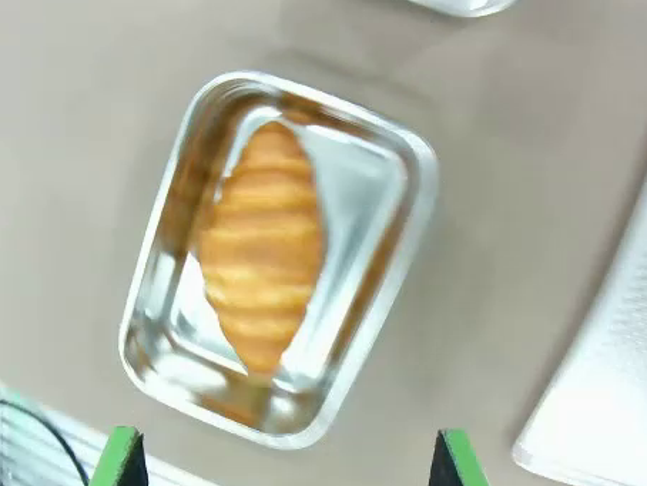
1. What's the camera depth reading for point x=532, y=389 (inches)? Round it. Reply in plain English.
From the lens, point x=532, y=389 is about 12 in away.
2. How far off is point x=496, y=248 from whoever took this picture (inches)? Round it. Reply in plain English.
Point x=496, y=248 has a depth from the camera of 12 in.
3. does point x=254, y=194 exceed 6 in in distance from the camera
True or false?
True.
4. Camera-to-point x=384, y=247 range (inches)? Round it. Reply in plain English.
Looking through the camera, point x=384, y=247 is about 11 in away.
